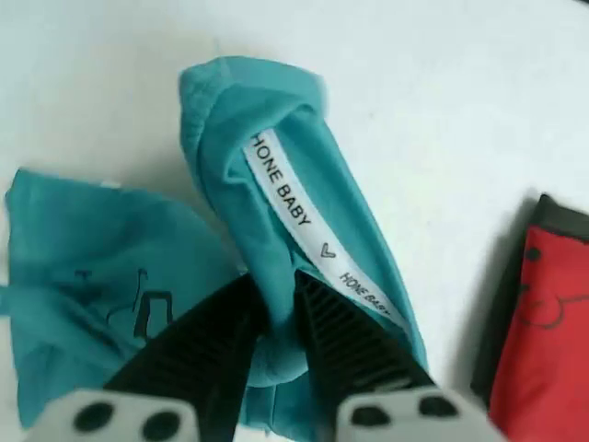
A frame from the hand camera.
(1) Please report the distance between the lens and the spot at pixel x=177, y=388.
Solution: 8.3 cm
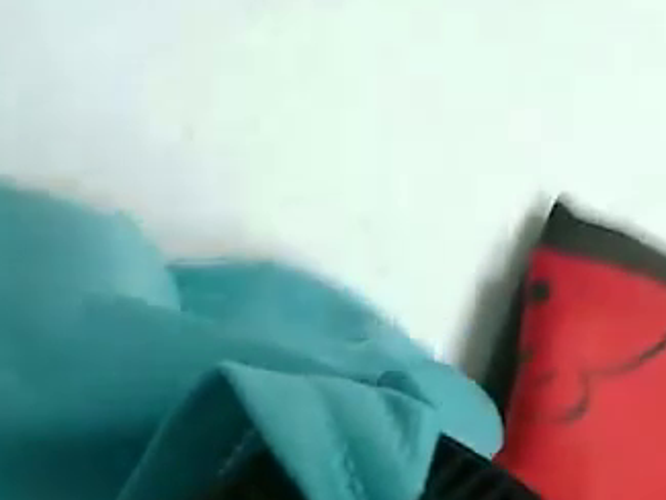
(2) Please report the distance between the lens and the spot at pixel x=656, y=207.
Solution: 34.2 cm
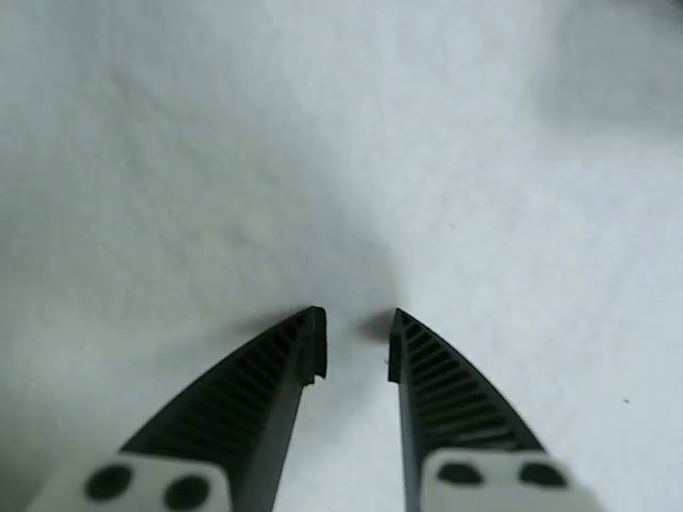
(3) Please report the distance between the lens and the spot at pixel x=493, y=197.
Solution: 11.8 cm
